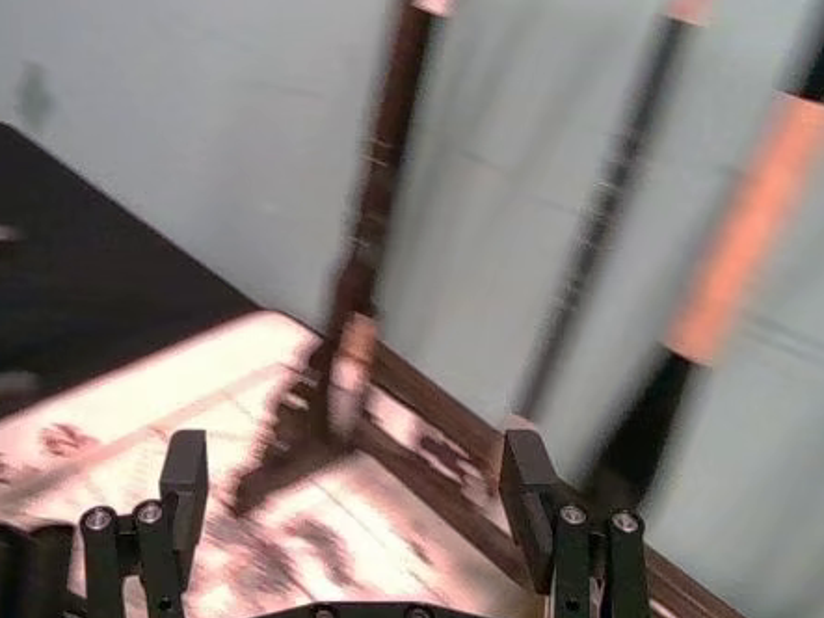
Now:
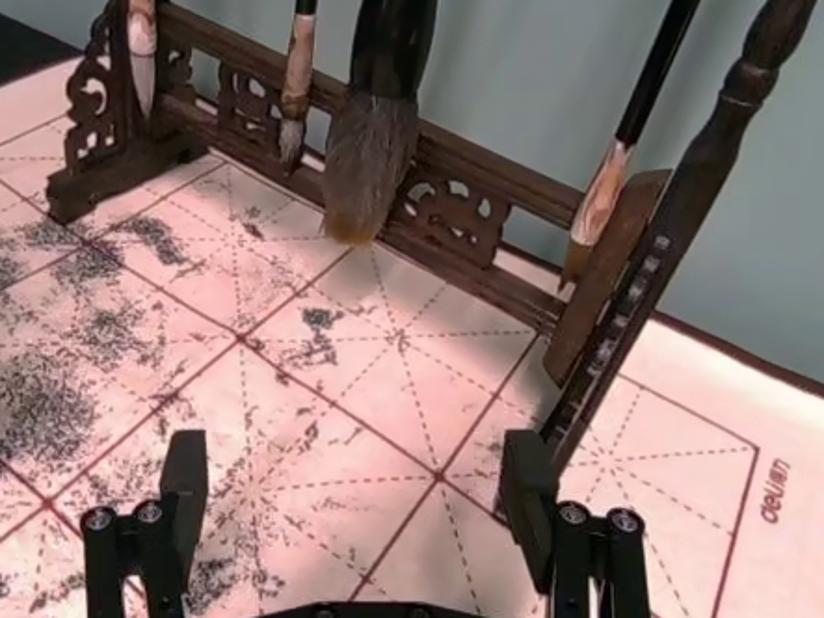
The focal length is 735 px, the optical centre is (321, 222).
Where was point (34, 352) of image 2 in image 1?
out of view
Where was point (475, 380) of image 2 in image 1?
out of view
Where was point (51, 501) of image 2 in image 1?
out of view
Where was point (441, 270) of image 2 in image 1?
out of view
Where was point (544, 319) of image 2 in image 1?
out of view
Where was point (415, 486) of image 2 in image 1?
out of view
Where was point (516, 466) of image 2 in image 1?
on the gripper
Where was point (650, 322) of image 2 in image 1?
out of view
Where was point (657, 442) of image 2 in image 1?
out of view
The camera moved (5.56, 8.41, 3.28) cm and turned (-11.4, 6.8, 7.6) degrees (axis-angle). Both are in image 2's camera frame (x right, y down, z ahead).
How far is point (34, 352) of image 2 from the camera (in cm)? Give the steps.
In image 1: out of view, so can't triangulate
Estimated depth ≈ 29.9 cm
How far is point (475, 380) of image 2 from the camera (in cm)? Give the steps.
In image 1: out of view, so can't triangulate
Estimated depth ≈ 31.4 cm
